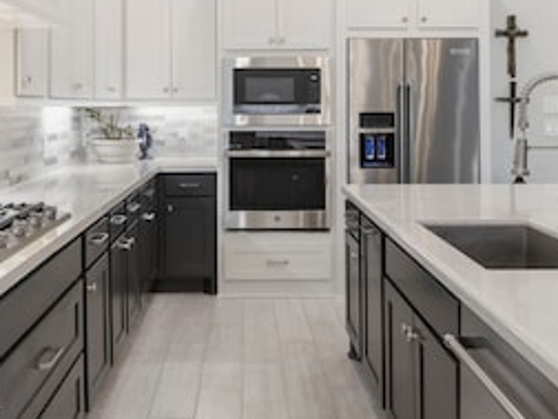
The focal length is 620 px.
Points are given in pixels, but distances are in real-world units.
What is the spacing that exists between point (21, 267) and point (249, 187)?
2773 mm

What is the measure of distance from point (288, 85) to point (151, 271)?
5.09ft

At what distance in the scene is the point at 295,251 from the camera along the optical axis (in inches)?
173

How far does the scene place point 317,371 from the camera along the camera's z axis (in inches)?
127

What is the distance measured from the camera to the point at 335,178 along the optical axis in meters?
4.34

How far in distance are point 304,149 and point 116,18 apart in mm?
1627

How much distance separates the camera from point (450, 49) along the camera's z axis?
4202 millimetres

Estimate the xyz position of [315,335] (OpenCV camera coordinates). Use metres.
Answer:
(0.19, 0.69, 3.70)

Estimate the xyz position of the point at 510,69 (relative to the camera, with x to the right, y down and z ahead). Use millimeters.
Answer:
(1794, -1112, 4909)

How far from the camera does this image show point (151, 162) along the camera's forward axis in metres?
4.53

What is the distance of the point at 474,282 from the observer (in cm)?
146

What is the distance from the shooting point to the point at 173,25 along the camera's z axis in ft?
14.6

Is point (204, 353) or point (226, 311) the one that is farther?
point (226, 311)

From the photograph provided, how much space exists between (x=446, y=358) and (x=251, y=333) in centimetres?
213

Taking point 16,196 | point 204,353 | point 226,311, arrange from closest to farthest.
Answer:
point 16,196, point 204,353, point 226,311

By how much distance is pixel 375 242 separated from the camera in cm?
260

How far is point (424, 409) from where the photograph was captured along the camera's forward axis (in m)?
1.94

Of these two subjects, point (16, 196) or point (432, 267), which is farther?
point (16, 196)

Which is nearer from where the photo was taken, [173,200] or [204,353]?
[204,353]

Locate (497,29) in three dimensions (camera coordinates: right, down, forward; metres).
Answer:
(1.71, -1.43, 4.90)

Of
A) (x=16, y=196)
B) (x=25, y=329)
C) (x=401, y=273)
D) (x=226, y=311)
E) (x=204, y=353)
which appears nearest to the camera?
(x=25, y=329)

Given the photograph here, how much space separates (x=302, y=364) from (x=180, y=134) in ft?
7.49

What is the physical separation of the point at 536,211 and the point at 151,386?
1.84 metres
